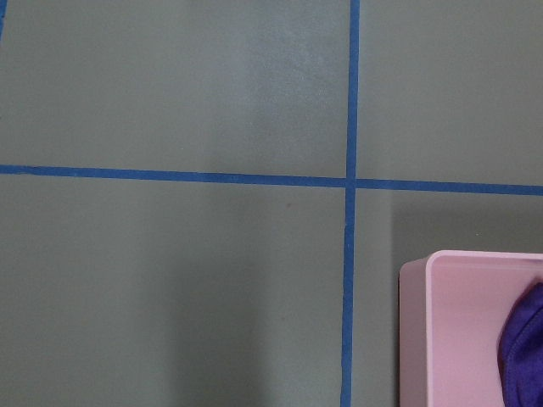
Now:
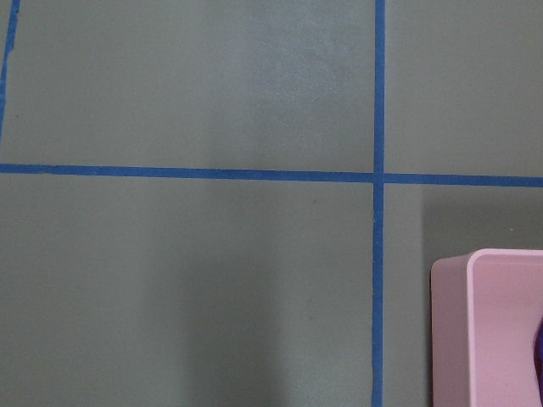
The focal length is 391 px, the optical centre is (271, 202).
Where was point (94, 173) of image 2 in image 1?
[74, 174]
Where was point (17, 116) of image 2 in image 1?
[0, 118]
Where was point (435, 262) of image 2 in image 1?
[403, 265]
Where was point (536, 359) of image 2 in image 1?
[499, 360]
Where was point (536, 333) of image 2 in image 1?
[500, 335]
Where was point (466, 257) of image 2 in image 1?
[425, 258]
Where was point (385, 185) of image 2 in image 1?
[357, 190]
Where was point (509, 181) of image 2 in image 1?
[475, 188]
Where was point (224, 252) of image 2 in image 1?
[199, 253]
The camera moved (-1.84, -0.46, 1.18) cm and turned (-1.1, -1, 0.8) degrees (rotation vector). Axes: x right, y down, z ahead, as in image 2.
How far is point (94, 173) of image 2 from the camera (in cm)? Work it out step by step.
Same point in image 1: (74, 174)
Lens distortion: small
With the camera's turn undone = (74, 174) rotated by (1.1, 1, -0.8) degrees = (82, 169)
Disparity in x = 82 - 94 = -12 px
Pixels from centre = 82 - 271 = -189 px
Depth = (focal length · move right - pixels from centre · move ahead) / disparity = (391 · (-1.84) - (-189) · 1.18) / (-12) = (-719.44 - (-223.02)) / (-12) = -496.42 / (-12) = 41.4 cm
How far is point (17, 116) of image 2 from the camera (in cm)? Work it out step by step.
Same point in image 1: (0, 118)
Lens distortion: small
With the camera's turn undone = (0, 118) rotated by (1.1, 1, -0.8) degrees = (8, 115)
Disparity in x = 8 - 17 = -9 px, too small to triangulate
Estimated depth ≈ 41.9 cm
